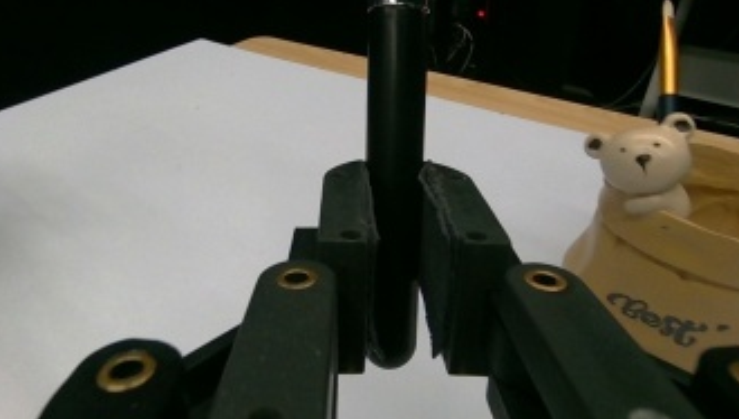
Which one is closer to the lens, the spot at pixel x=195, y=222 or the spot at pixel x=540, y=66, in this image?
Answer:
The spot at pixel x=195, y=222.
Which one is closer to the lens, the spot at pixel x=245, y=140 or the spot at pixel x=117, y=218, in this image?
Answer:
The spot at pixel x=117, y=218.
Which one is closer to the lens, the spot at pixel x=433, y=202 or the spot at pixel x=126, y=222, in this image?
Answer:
The spot at pixel x=433, y=202.
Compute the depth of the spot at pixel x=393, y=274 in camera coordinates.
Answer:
0.091 m.
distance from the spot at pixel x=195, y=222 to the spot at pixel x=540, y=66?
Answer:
1.604 m.
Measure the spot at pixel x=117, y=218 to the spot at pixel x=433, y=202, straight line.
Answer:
0.286 m.
